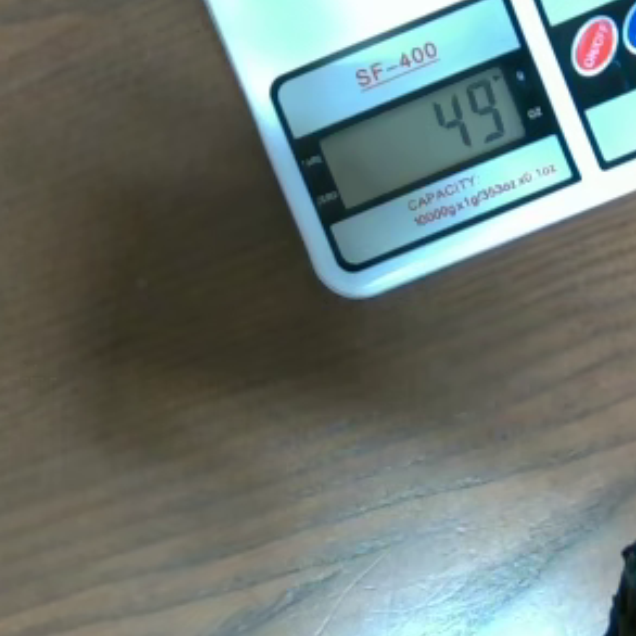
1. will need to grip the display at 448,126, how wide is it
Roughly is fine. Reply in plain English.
To grasp the display at 448,126, the gripper must open about 2 centimeters.
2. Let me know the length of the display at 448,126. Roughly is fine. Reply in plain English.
In real life, the display at 448,126 is about 5 centimeters long.
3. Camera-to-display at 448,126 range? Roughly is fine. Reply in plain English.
The range from the camera to the display at 448,126 is 18 centimeters.
